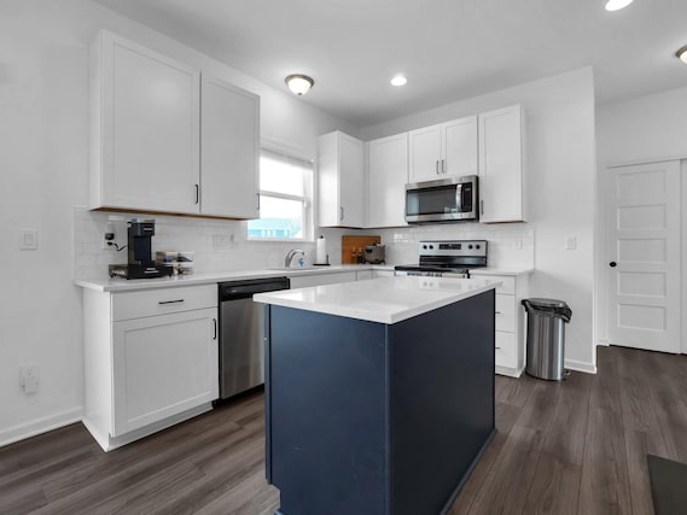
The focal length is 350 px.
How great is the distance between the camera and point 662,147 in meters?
3.74

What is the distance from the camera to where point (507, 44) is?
283cm

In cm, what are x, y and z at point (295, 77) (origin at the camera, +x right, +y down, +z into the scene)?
(-45, -168, 329)

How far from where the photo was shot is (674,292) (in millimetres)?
3709

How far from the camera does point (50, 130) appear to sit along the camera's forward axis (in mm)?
2148

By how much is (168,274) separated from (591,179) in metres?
3.62

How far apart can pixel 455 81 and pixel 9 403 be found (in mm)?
4215

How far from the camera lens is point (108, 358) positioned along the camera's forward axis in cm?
193

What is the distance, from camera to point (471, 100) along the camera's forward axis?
3855 millimetres

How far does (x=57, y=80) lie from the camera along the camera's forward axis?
85.6 inches

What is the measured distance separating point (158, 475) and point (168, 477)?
51mm

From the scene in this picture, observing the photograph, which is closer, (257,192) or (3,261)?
(3,261)

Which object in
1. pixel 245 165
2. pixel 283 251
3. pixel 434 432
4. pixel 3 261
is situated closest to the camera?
pixel 434 432

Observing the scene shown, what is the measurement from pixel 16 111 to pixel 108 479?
2.09m

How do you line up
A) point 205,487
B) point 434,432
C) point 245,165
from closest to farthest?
point 434,432 → point 205,487 → point 245,165

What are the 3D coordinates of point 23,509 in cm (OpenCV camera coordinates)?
(-135, 107, 148)

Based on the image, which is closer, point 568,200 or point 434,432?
point 434,432

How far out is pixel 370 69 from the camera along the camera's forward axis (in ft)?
10.6

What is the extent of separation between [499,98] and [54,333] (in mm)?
4290

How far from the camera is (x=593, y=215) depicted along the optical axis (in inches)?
125

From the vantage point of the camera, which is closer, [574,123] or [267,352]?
[267,352]

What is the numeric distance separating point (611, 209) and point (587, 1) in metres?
2.50

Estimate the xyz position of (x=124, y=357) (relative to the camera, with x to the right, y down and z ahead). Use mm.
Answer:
(-1210, 555, 1940)
